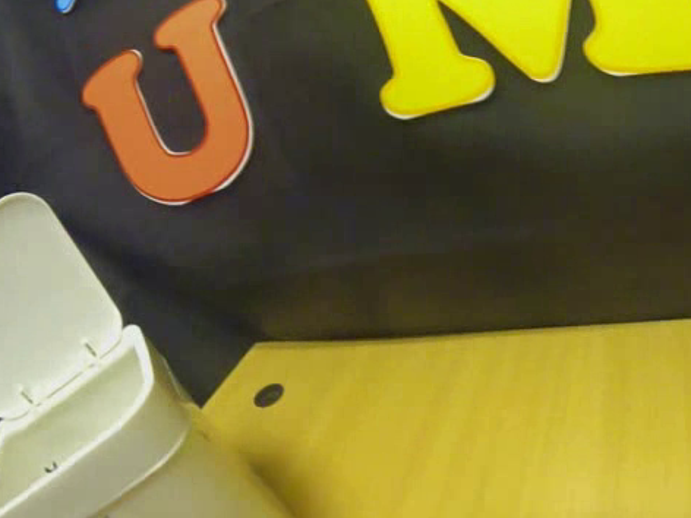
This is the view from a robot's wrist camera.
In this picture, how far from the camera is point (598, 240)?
around 45.0cm

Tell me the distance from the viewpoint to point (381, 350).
around 67.8cm

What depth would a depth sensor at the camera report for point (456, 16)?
around 39.1cm

